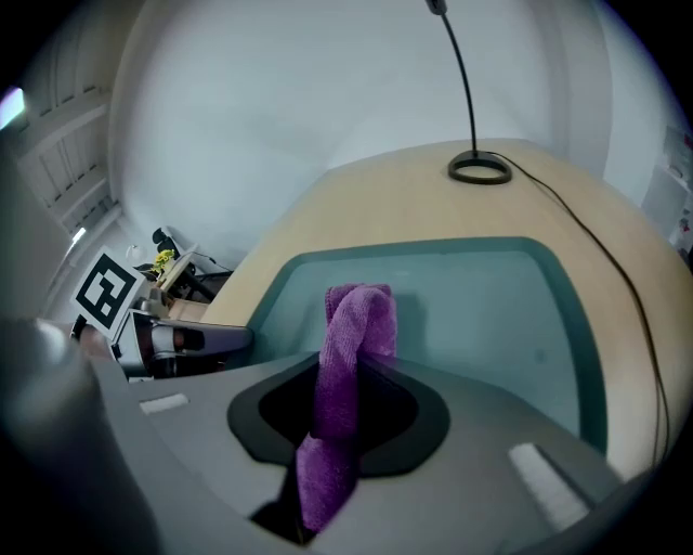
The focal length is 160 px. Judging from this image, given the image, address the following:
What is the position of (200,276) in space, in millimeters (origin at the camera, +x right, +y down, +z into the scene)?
(-2320, 61, 2114)

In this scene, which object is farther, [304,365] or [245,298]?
[245,298]

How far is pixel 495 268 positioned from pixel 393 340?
127mm

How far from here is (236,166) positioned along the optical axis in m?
0.779

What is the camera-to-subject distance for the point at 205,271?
1993mm

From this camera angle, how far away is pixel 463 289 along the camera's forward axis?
13.1 cm

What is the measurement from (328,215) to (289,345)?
0.261m

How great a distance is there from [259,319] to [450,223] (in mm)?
277

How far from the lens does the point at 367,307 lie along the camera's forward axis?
0.105 m

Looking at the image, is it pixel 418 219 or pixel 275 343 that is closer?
pixel 275 343

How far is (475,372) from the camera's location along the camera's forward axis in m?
0.088

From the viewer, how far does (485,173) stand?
0.244 metres

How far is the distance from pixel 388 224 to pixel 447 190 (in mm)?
144

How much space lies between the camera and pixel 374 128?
53.8 centimetres

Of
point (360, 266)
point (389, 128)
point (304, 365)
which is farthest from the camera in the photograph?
point (389, 128)

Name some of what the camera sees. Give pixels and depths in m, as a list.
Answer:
- tray [486,314]: 0.109 m

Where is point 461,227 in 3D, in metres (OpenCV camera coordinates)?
(0.150, -0.060, 0.182)

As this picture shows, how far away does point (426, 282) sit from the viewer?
15.1 centimetres
